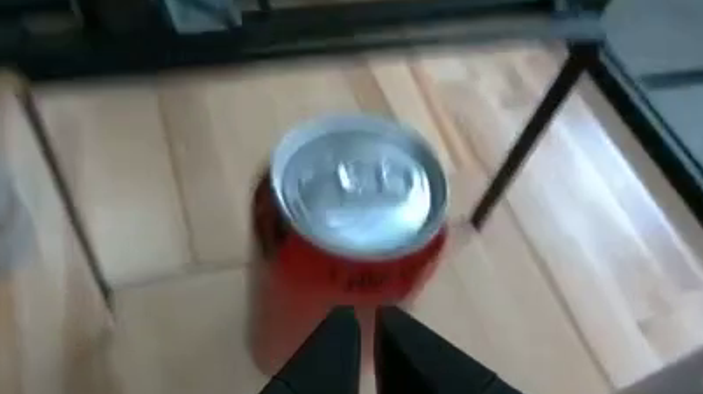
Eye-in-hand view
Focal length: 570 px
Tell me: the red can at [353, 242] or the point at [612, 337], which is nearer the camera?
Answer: red can at [353, 242]
